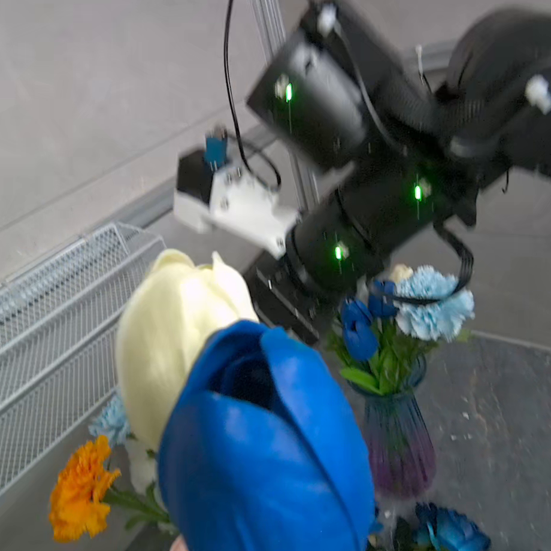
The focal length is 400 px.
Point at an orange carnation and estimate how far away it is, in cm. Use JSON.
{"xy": [78, 512], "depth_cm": 31.5}
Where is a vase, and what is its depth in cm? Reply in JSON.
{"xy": [401, 450], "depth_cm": 55.3}
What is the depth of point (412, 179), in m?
0.213
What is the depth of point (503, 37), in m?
0.173
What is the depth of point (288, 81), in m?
0.202
